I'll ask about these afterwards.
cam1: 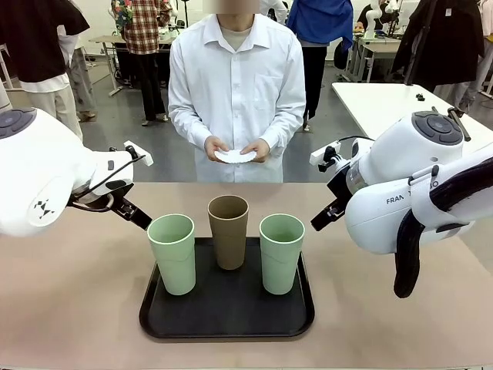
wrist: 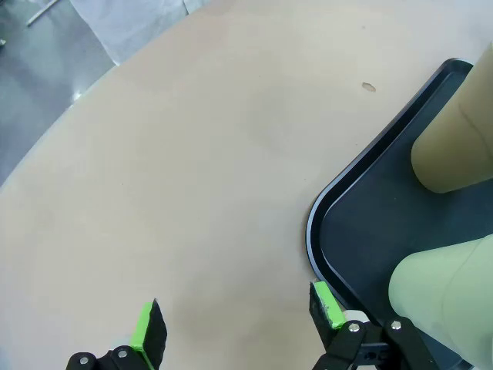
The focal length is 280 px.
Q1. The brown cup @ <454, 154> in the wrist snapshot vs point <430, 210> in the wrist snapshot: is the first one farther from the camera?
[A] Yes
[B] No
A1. B

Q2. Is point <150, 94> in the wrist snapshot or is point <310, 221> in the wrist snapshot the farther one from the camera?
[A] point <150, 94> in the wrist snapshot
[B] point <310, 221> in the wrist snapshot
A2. A

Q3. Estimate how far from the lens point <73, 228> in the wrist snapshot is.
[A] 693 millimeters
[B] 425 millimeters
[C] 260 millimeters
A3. C

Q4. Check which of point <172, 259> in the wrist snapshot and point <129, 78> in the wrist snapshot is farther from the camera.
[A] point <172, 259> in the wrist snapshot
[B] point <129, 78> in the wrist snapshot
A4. B

